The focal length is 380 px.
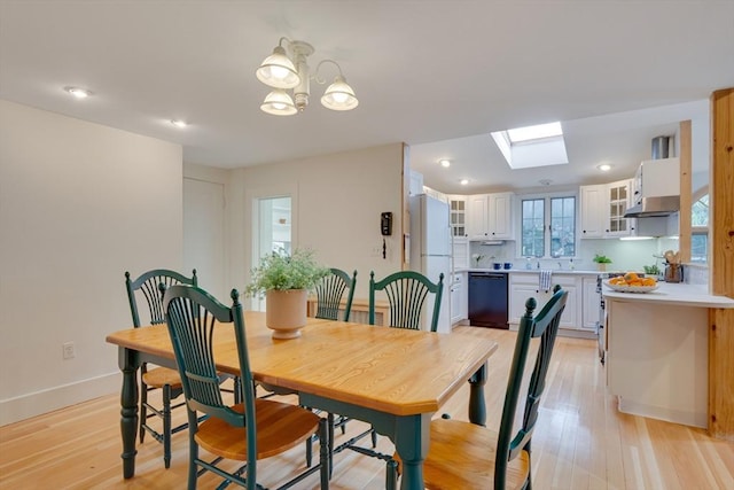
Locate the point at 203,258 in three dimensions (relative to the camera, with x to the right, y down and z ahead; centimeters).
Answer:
(-205, 17, 471)

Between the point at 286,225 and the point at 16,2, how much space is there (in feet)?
13.4

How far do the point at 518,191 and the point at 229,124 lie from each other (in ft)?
15.7

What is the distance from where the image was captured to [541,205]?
614 cm

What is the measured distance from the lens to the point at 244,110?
9.58 ft

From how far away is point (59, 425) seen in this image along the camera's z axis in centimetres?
264

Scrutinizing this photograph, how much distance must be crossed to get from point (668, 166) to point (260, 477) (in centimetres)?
414

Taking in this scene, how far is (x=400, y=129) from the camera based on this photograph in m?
3.31

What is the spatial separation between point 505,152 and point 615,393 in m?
2.88

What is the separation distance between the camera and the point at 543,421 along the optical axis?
265cm

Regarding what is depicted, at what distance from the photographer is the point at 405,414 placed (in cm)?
105

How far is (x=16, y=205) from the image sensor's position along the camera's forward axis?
2730 mm

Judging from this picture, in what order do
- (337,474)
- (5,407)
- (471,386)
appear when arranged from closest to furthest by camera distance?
(471,386), (337,474), (5,407)

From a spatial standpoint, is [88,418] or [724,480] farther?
[88,418]

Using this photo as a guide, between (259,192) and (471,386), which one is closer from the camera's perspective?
(471,386)

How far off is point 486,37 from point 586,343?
4.39m

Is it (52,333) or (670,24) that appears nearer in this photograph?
(670,24)

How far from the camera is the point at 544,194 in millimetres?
6094

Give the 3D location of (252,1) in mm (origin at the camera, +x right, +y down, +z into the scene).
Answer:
(-493, -1050, 1624)

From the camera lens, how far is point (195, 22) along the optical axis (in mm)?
1773

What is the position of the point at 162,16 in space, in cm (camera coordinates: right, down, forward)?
(-94, -105, 173)

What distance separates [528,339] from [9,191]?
3496mm

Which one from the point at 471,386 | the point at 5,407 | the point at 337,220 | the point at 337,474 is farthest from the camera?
the point at 337,220
